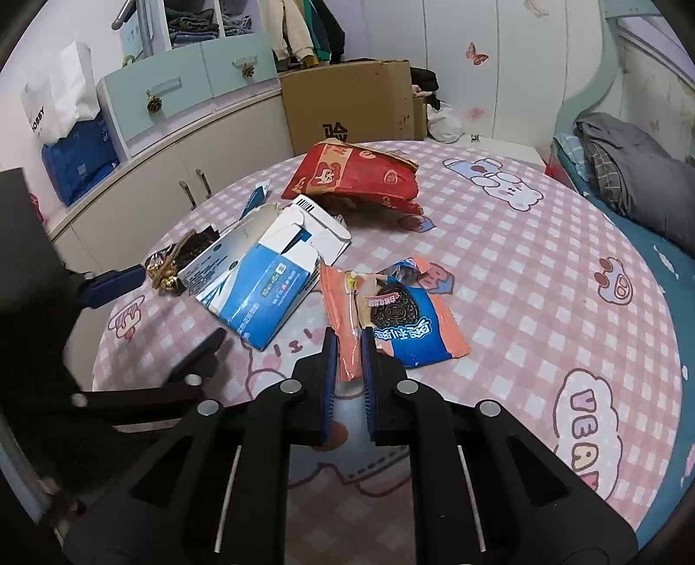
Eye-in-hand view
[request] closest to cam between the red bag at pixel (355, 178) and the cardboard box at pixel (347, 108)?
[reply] the red bag
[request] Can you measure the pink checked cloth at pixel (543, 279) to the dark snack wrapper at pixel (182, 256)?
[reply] 0.298 m
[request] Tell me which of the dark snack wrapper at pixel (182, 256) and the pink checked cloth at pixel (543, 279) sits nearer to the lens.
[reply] the pink checked cloth
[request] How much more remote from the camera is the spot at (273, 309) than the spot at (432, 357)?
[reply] 0.028 m
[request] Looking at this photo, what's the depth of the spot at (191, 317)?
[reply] 0.180 m
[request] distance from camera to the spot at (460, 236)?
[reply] 0.209 m
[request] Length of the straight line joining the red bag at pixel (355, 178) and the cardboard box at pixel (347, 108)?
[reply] 0.793 m
